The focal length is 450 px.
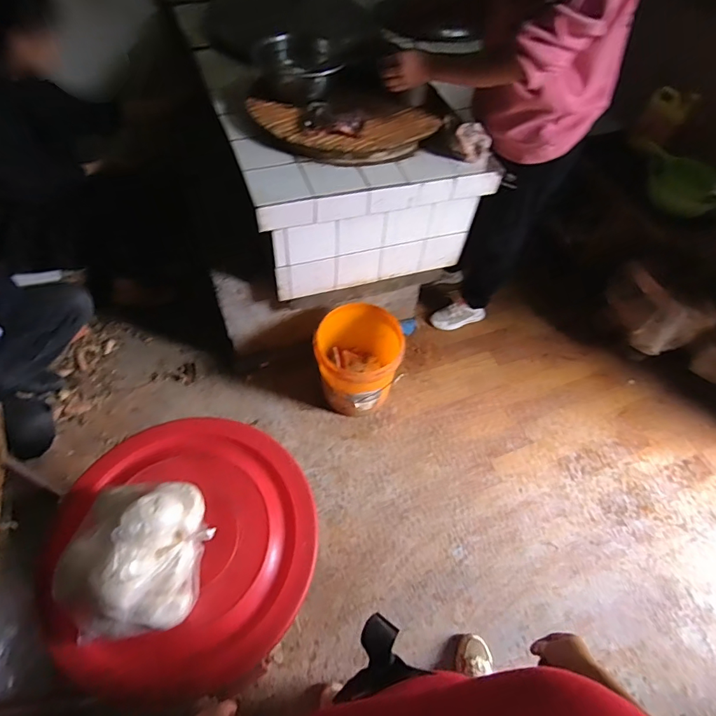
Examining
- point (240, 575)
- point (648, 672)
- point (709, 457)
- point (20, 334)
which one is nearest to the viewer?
point (240, 575)

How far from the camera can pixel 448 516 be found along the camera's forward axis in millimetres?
1486

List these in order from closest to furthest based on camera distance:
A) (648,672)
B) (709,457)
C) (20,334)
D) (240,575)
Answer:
(240,575) < (648,672) < (20,334) < (709,457)

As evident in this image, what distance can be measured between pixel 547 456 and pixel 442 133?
1.144 meters

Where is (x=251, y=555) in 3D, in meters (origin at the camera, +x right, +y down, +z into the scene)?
(-0.212, 0.394, 0.893)

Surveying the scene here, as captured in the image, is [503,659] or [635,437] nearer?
[503,659]

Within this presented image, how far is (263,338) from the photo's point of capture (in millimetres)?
1702

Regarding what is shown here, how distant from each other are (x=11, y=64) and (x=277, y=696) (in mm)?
1938

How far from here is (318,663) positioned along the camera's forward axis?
1254mm

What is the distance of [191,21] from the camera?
5.332ft

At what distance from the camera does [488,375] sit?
6.066ft

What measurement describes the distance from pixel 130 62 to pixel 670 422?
2.380m

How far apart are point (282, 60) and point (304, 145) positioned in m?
0.332

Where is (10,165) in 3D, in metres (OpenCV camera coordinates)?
(-1.082, -0.601, 1.395)

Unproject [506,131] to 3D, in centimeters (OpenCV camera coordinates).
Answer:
(42.2, -64.4, 127.2)

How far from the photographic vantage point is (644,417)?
5.719ft

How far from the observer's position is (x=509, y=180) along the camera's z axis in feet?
4.560

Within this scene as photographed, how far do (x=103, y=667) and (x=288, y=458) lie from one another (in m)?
0.471

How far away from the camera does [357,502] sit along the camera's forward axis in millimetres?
1498

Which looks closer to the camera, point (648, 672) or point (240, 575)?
point (240, 575)

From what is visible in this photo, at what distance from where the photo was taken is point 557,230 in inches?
79.64

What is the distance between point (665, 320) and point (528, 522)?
35.57 inches
